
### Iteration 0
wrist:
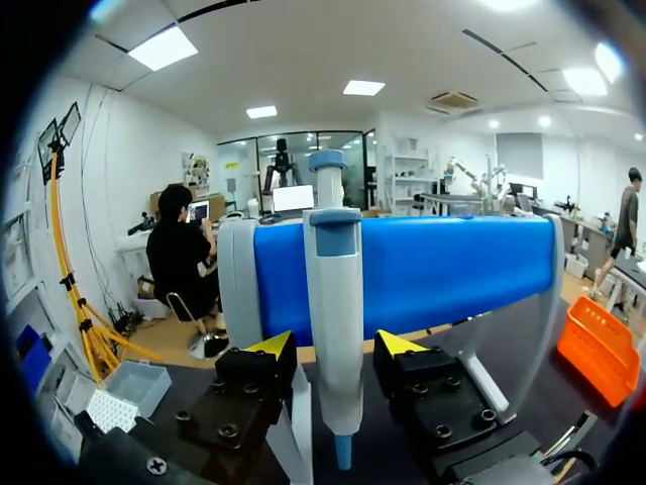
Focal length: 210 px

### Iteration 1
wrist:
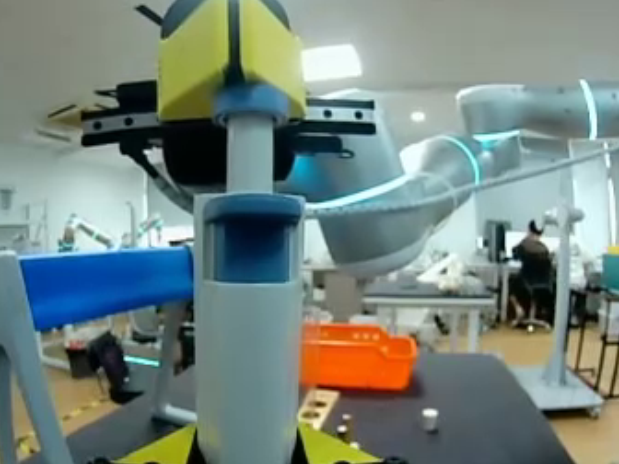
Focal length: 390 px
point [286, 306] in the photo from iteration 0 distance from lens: 0.11 m
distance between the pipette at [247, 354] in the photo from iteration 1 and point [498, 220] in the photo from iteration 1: 5.83 m
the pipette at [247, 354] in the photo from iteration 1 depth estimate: 0.08 m
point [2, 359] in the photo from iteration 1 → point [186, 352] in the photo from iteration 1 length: 2.58 m
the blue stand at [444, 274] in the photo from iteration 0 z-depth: 0.12 m
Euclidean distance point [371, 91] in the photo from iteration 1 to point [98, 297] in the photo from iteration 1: 4.16 m
